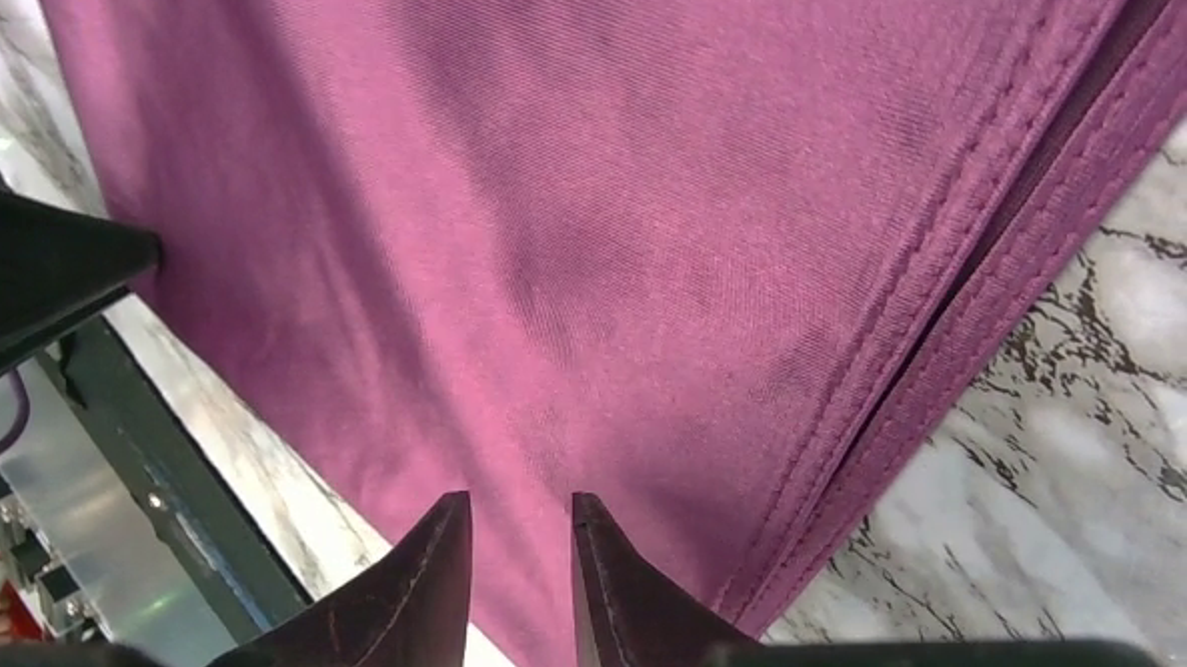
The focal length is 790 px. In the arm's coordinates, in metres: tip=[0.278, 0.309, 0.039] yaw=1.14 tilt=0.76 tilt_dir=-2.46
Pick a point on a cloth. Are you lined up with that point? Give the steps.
Cloth: pixel (663, 217)
Spot straight below the gripper: (592, 456)
Error right in the picture ≈ 0.014 m
Error up in the picture ≈ 0.055 m
Picture right, in the arm's axes = (cos(yaw), sin(yaw)) = (cos(1.14), sin(1.14)) = (0.418, 0.909)
Picture up, in the arm's axes = (-sin(yaw), cos(yaw)) = (-0.909, 0.418)
Move = error right · picture right + error up · picture up = 0.014 · (0.418, 0.909) + 0.055 · (-0.909, 0.418) = (-0.044, 0.036) m
New position = tip + move = (0.278, 0.309) + (-0.044, 0.036) = (0.234, 0.345) m
Length of the move = √((-0.044)² + 0.036²) = 0.057 m
Lined up (within 0.02 m)? 0.057 ≥ 0.02, so no
